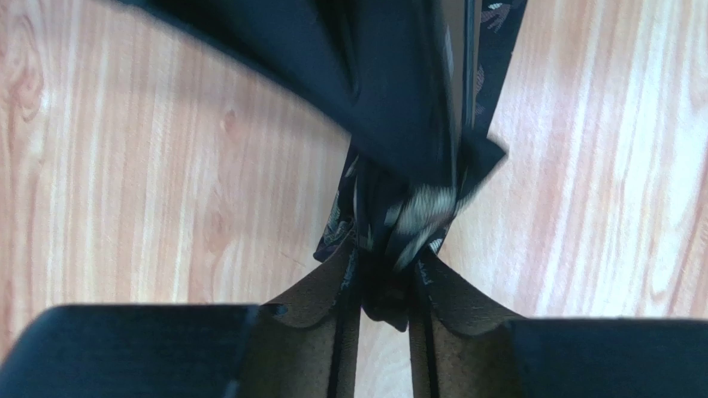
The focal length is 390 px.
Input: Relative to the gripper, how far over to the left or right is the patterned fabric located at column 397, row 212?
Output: Right: 0.004 meters
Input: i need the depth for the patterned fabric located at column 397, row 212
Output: 0.111 meters
